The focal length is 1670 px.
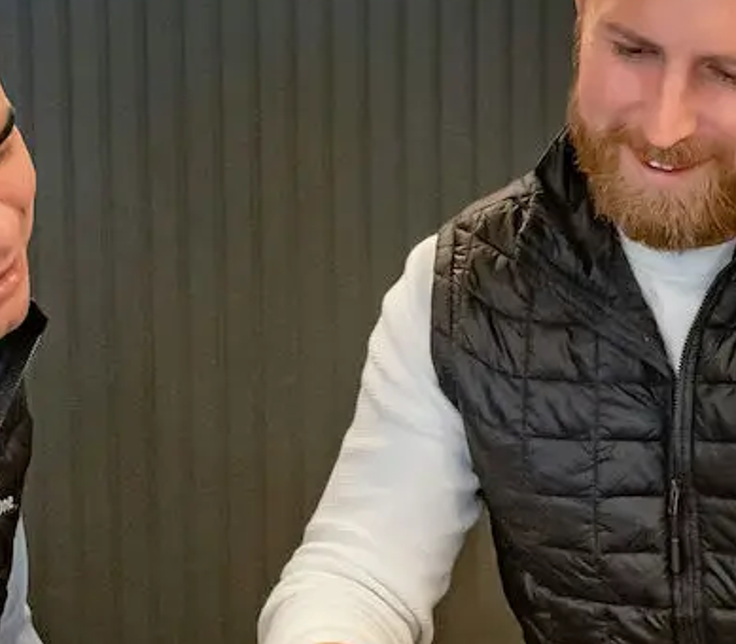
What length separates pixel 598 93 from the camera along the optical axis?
153cm

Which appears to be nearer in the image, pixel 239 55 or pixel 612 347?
pixel 612 347

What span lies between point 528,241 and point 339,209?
66 cm

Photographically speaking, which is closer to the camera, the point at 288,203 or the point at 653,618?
the point at 653,618

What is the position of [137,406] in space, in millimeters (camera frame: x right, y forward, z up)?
(-309, 2217, -113)

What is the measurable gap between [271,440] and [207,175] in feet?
1.21

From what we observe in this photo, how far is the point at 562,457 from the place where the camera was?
1.59 m

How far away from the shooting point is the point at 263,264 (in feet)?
7.34

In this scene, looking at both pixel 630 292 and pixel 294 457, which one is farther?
pixel 294 457

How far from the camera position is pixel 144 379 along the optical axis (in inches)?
87.2

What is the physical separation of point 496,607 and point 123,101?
2.85 ft

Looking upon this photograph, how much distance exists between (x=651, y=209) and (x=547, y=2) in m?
0.84

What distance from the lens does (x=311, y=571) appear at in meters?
1.53

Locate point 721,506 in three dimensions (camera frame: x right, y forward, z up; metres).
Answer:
(0.33, 1.58, -0.17)

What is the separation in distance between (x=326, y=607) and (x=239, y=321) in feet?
2.68

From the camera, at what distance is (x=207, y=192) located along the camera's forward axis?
86.8 inches

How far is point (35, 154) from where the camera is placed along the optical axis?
7.04ft

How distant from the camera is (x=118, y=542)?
7.30 feet

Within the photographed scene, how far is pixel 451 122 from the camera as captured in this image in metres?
2.28

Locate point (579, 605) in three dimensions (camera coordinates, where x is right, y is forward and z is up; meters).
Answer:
(0.20, 1.62, -0.27)

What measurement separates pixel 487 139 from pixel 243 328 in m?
0.42
